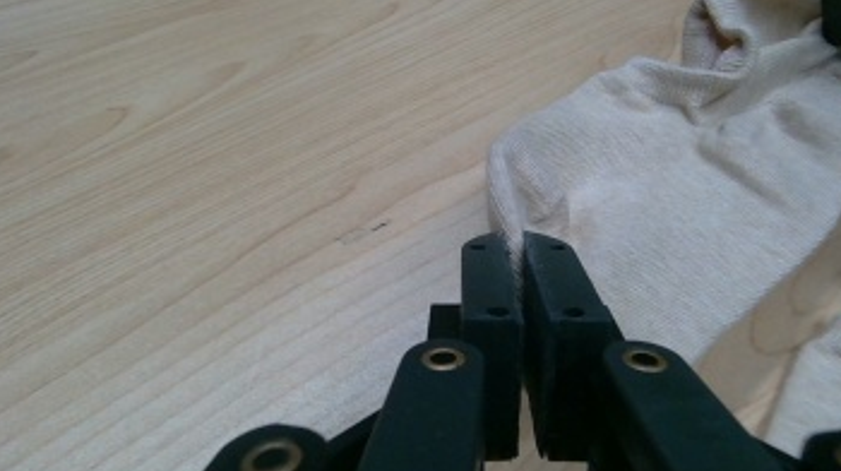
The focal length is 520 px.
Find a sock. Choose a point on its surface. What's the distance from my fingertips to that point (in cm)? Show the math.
Where the fingertips would meet: pixel (508, 257), depth ~ 11.2 cm
Sock: pixel (688, 169), depth ~ 15.3 cm
Ahead = object depth - fingertip depth = 15.3 - 11.2 = 4.1 cm
Right of the fingertips ~ 5.7 cm
Down from the fingertips ~ -2.5 cm
Distance = sqrt(ahead**2 + right**2 + down**2) = sqrt(4.1**2 + 5.7**2 + (-2.5)**2) = 7.5 cm
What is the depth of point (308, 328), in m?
0.155
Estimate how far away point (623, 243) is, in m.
0.129
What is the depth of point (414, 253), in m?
0.173
